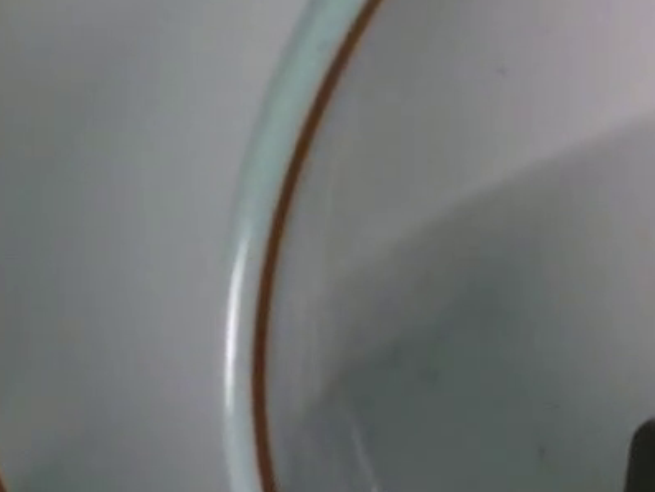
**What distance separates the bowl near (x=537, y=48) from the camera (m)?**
About 0.160m.

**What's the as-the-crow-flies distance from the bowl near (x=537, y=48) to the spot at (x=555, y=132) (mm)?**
About 10mm.

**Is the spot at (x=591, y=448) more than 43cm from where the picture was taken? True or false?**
False.

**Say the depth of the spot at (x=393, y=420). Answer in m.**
About 0.165m.

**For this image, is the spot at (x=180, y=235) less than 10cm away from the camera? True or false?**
False.

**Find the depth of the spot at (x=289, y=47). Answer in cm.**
About 16.0cm.

